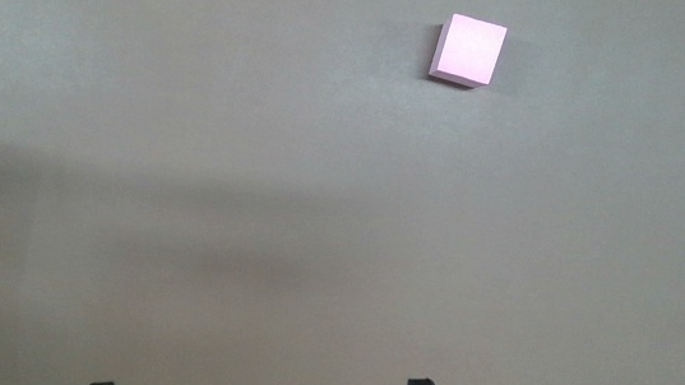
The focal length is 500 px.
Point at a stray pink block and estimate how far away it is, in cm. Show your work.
Pixel: (470, 42)
Edge pixels: (458, 82), (477, 20)
Size in pixels = √((477 − 458)² + (82 − 20)²) = 65 px
Physical size ≈ 6.7 cm
Depth = focal length × physical size ÷ size in pixels = 500 × 6.7 ÷ 65 = 51.5 cm
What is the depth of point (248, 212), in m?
0.647
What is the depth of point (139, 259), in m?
0.673
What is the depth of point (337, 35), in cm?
59.9
